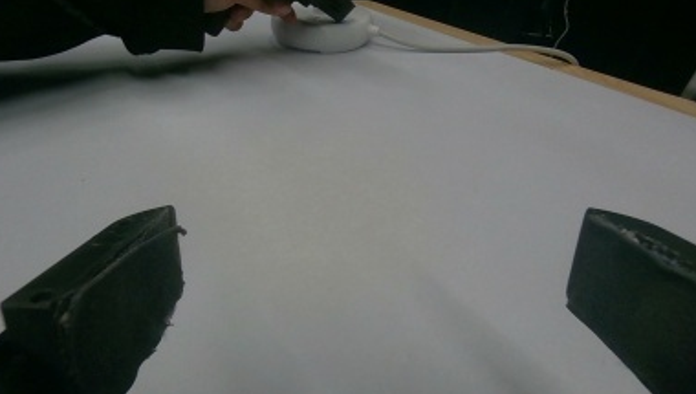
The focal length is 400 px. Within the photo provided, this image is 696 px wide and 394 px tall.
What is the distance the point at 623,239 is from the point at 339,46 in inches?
15.73

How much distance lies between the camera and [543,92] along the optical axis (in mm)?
387

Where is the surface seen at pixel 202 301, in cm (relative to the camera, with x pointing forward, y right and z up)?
(18.2, -6.8, -4.9)

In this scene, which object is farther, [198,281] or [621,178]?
[621,178]

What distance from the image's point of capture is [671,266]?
0.232ft

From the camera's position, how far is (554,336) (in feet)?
0.591

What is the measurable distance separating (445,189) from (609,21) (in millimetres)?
1342

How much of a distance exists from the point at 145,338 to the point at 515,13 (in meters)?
1.549

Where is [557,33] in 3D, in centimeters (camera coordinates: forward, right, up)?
(135.7, 70.2, 54.7)

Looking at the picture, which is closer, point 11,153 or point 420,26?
point 11,153

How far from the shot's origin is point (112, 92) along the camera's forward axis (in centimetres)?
34.3

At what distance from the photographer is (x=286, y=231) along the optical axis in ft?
0.727

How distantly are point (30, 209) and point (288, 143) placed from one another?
0.164 m

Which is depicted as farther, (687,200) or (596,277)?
(687,200)

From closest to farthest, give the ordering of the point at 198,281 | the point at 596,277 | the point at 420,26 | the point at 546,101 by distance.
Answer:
the point at 596,277, the point at 198,281, the point at 546,101, the point at 420,26

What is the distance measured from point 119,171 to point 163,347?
0.143 metres

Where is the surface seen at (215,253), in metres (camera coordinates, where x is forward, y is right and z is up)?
(0.205, -0.070, -0.030)

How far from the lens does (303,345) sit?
16.9 cm

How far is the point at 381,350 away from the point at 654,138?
30.2cm

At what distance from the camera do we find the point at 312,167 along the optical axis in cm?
27.1

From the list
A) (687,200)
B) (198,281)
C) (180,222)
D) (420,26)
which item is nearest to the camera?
(198,281)

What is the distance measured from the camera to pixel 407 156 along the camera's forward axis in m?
0.288

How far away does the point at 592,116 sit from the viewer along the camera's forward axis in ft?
1.151
